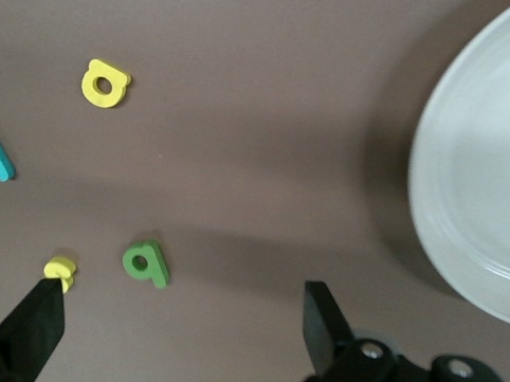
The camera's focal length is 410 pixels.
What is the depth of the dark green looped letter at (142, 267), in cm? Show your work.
True size ~ 2.6 cm
Edges: (127, 273), (164, 260)
Apparent size = sqrt((164 - 127)**2 + (273 - 260)**2) = 39 px
Depth = focal length * true size / apparent size = 410 * 2.6 / 39 = 27.3 cm
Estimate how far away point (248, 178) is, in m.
0.249
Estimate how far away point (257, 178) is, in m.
0.248
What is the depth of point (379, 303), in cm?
26.0
